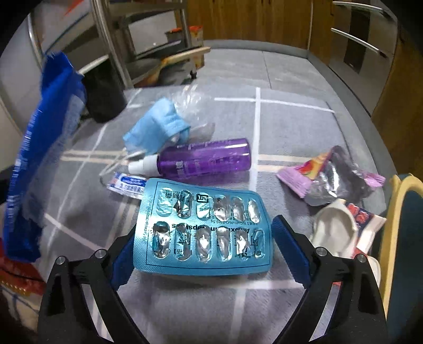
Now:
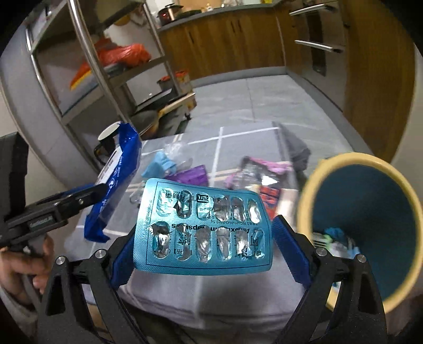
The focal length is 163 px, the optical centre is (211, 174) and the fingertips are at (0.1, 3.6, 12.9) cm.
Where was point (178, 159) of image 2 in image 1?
[195, 119]
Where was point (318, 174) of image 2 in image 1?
[400, 196]
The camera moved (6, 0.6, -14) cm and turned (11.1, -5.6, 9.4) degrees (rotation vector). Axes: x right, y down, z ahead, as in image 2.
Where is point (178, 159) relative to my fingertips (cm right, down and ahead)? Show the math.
Same point in image 1: (195, 119)
Lens distortion: small
With the camera's turn undone = (195, 119) rotated by (-11.1, 5.6, -9.4) degrees = (205, 154)
Shift in x = 205 - 178 = 27 px
Pixels from centre = 205 - 211 = -6 px
Depth = (focal length * move right - pixels from centre * move ahead) / shift = (163 * 6 - (-6) * (-14)) / 27 = (978 - 84) / 27 = 894 / 27 = 33.1 cm
Right of the camera ~ -6.8 cm
Down from the camera ~ -3.2 cm
Offset = (right, down, depth) - fingertips = (-6.8, -3.2, 33.1) - (0.1, 3.6, 12.9) = (-6.9, -6.8, 20.2) cm
If I closed now, would that point be between the fingertips? no
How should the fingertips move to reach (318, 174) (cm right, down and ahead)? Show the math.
Same point in image 1: (400, 196)
Lens distortion: too large to triangulate
Depth by eye ~ 20.0 cm
Right of the camera ~ 15.4 cm
Down from the camera ~ -0.1 cm
Offset = (right, down, depth) - fingertips = (15.4, -0.1, 20.0) - (0.1, 3.6, 12.9) = (15.3, -3.7, 7.1) cm
If I closed now, would that point be between the fingertips? no
